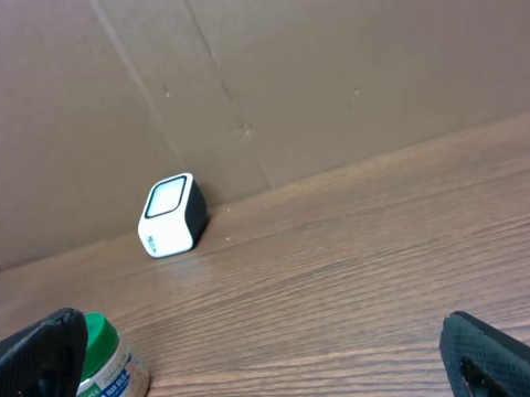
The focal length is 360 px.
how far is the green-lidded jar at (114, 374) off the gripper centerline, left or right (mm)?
left 139 millimetres
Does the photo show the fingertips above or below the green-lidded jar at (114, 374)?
above
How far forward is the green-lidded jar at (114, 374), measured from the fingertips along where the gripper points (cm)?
14.5 centimetres
